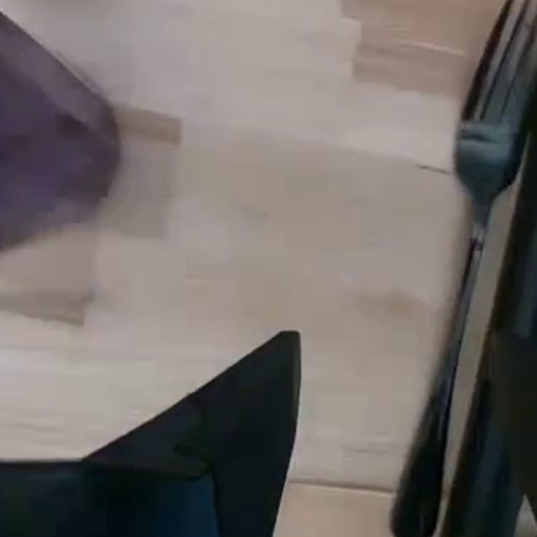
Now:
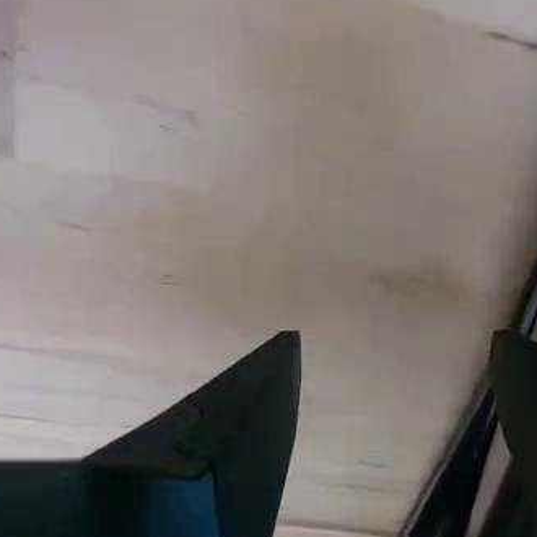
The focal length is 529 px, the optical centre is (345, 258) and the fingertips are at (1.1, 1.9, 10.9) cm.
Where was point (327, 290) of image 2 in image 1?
[331, 308]
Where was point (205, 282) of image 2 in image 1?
[263, 308]
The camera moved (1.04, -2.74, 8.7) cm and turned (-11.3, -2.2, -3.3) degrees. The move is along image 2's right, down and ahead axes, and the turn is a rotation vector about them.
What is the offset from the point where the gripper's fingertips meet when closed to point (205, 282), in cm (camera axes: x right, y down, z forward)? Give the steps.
Match in image 1: (263, 308)
Lens distortion: small
Corrected for the turn = (263, 308) rotated by (11.3, 2.2, 3.3) degrees = (284, 199)
Disparity in y = 199 - 282 = -83 px
Pixels from centre = 199 - 258 = -59 px
Depth = (focal length × move down - pixels from centre × move ahead) / disparity = (529 × (-2.74) - (-59) × 8.7) / (-83) = (-1449.46 - (-513.3)) / (-83) = -936.16 / (-83) = 11.3 cm
Right of the camera = (x - centre x) × depth / focal length = (205 - 345) × 11.3 / 529 = -3.0 cm
Down from the camera = (y - centre y) × depth / focal length = (282 - 258) × 11.3 / 529 = 0.5 cm
Offset = (right, down, depth) - fingertips = (-3.0, 0.5, 11.3) - (1.1, 1.9, 10.9) = (-4.1, -1.4, 0.4) cm
If I closed now, would that point be between the fingertips? maybe
